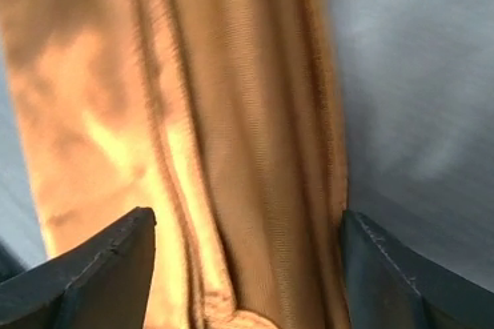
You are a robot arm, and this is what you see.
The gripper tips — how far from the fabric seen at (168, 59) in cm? 6.1 centimetres.
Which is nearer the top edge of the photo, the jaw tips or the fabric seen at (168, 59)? The fabric seen at (168, 59).
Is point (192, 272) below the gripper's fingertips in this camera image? Yes.
